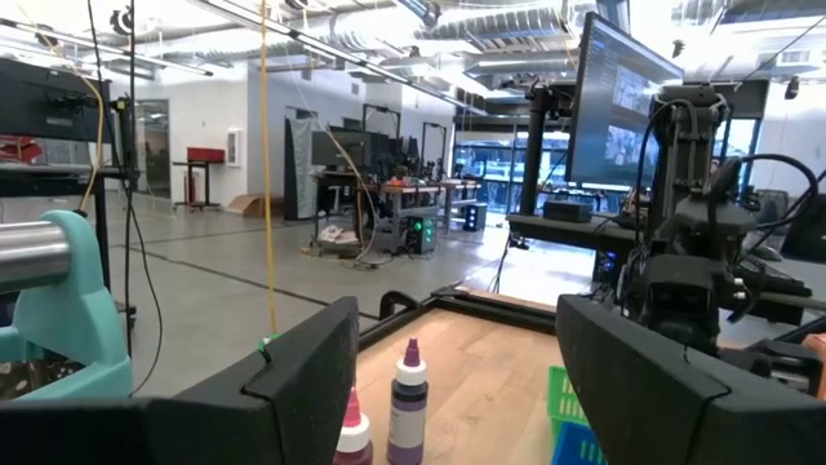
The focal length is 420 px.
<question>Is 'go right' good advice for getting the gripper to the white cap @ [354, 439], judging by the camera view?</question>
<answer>no</answer>
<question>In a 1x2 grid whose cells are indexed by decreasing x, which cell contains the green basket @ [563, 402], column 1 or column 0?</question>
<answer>column 0</answer>
